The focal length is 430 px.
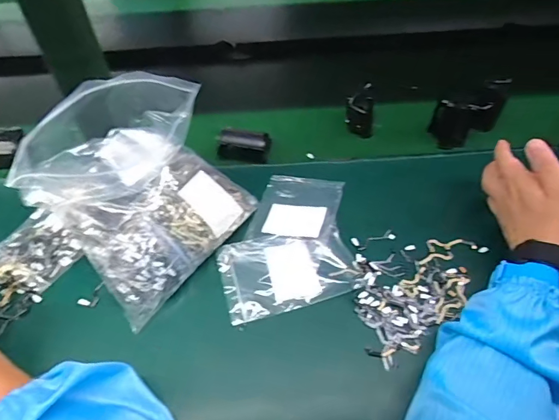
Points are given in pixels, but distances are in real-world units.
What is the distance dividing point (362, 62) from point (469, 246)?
0.404 metres

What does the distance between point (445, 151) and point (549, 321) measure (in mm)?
294

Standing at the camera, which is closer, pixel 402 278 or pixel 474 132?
pixel 402 278

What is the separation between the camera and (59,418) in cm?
33.8

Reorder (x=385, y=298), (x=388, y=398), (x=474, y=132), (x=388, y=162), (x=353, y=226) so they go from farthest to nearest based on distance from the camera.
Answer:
1. (x=474, y=132)
2. (x=388, y=162)
3. (x=353, y=226)
4. (x=385, y=298)
5. (x=388, y=398)

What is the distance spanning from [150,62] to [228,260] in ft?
1.584

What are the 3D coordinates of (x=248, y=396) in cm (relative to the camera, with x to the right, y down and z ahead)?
(-3.0, 17.6, 40.4)

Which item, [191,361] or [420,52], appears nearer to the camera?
[191,361]

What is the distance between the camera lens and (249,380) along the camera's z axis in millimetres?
413

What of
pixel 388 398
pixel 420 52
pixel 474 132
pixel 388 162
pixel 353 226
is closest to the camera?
pixel 388 398

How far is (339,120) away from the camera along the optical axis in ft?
2.096

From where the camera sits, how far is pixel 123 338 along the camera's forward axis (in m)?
0.440

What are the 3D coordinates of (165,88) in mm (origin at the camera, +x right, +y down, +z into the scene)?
(-119, -127, 448)

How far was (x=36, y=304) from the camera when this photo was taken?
1.523 ft

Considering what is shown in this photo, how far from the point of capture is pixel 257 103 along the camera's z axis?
2.663ft

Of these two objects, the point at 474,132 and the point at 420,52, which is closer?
the point at 474,132

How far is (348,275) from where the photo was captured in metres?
0.470

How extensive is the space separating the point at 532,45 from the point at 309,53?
1.320ft

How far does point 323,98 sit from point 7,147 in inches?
20.30

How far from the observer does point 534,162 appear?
1.376 ft

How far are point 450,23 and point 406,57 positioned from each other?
0.416 ft

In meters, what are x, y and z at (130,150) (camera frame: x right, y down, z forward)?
(-0.157, -0.062, 0.448)

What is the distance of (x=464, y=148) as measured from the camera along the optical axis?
1.941ft
